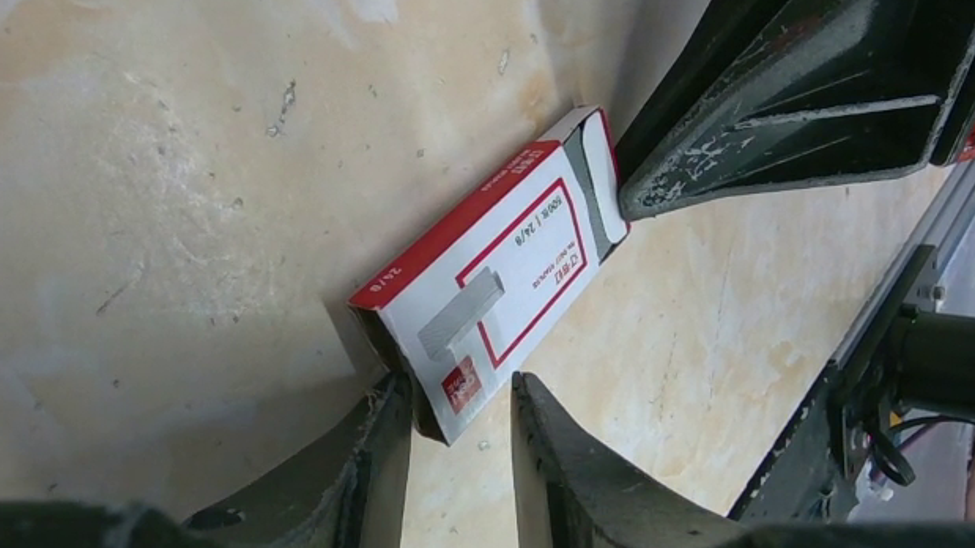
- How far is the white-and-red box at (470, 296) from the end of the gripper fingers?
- 20 mm.
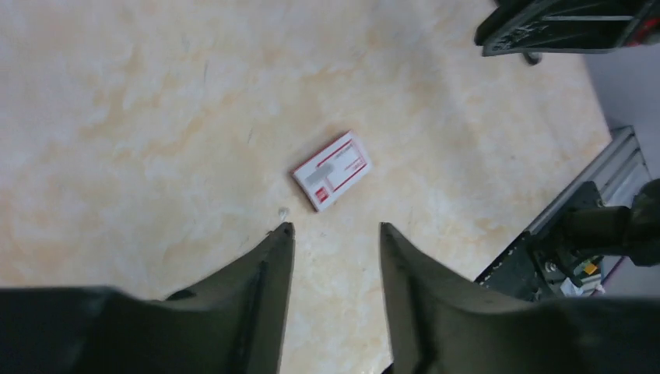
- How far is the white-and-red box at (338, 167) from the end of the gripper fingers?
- 137 mm.
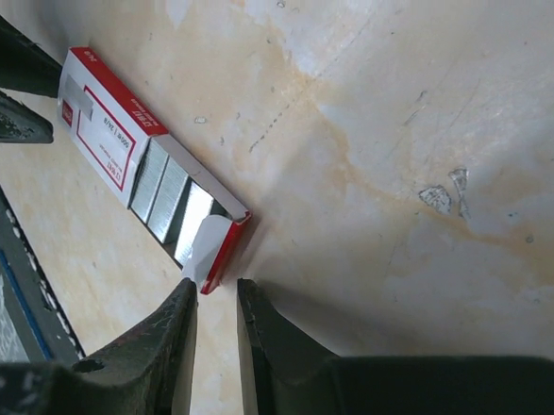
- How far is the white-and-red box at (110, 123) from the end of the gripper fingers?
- 82 mm.
